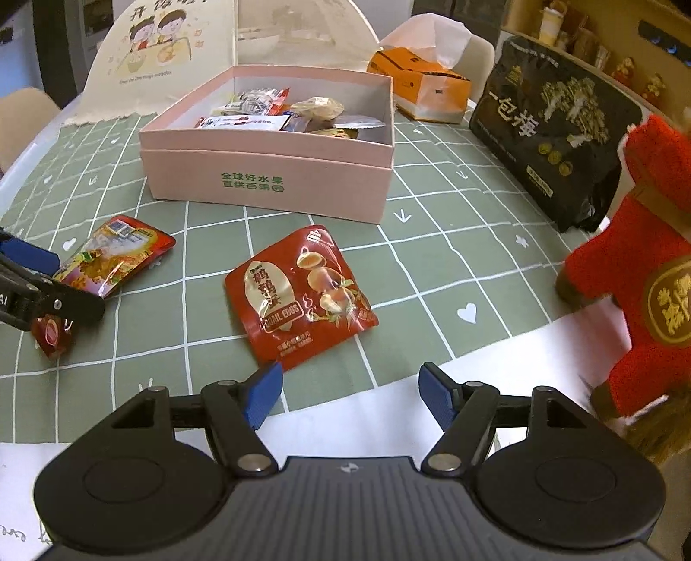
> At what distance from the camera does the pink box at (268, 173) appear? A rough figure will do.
~21 cm.
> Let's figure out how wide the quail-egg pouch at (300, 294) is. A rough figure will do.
~7 cm.
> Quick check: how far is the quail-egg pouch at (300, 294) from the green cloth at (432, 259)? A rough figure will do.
~10 cm.
